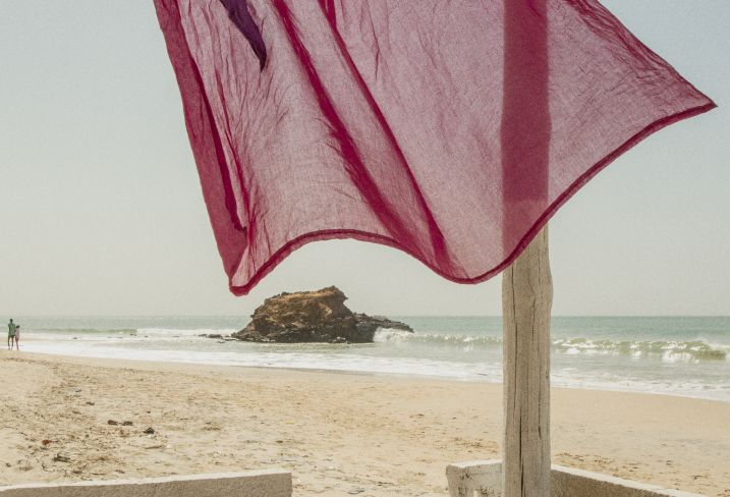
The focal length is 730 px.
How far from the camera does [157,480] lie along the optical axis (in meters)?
3.29

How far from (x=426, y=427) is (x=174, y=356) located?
63.0 ft

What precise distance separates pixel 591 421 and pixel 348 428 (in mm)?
4192

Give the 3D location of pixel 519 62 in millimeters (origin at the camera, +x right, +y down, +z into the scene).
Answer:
(324, -389, 1535)

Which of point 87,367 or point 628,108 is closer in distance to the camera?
point 628,108

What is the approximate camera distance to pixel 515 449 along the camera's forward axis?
2.77 meters

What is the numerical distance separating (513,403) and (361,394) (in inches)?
466

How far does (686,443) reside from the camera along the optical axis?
10078mm

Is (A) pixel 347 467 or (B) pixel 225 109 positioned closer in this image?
(B) pixel 225 109

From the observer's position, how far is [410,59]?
5.26 ft

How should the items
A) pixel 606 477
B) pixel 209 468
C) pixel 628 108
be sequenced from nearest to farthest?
pixel 628 108 → pixel 606 477 → pixel 209 468

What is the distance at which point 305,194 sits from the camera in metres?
1.57

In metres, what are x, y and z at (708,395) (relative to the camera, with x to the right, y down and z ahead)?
(7.06, 3.03, 15.09)

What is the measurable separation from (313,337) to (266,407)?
101ft

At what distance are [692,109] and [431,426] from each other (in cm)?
990

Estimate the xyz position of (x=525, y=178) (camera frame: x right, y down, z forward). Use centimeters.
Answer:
(32, -14, 144)

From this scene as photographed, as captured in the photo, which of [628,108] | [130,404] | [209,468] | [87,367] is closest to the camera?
[628,108]

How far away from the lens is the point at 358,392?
14.7m

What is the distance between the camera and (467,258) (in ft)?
4.83

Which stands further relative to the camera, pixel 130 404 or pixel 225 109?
pixel 130 404

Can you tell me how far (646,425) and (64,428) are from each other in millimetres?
8350

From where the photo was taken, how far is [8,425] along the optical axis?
7.80 m

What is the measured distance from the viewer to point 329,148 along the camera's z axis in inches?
63.4
